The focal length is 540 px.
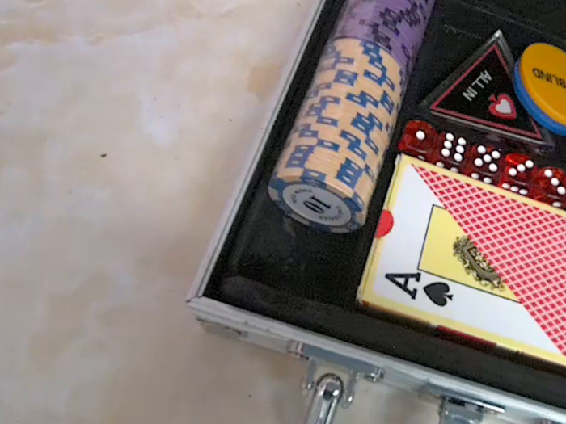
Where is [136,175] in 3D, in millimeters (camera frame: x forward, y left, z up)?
(262, 60, 14)

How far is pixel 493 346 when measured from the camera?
202 mm

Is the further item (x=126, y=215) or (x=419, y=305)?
(x=126, y=215)

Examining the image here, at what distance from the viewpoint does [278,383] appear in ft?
0.719

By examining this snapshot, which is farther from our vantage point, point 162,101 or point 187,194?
point 162,101

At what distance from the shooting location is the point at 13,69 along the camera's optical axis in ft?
0.952

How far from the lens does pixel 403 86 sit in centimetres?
24.9

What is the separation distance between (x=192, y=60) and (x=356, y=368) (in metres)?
0.169

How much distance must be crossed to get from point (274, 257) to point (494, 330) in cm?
9.4

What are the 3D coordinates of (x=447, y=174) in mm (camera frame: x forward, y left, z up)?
(236, -75, 16)

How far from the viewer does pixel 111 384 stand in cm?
22.3

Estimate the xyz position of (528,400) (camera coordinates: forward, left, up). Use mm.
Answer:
(183, -91, -66)

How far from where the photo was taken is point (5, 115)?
0.915ft

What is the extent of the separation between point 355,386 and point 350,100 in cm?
10.9

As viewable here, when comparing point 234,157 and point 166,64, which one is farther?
point 166,64

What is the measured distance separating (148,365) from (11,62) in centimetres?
15.4

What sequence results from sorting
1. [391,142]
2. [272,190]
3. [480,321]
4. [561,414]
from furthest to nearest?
[391,142]
[272,190]
[480,321]
[561,414]

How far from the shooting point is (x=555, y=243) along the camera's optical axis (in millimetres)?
220

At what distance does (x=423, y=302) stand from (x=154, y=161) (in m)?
0.135

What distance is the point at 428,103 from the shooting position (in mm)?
268

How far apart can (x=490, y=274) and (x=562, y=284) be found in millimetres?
33

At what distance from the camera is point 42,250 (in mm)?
249

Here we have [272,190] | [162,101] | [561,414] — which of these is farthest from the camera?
[162,101]
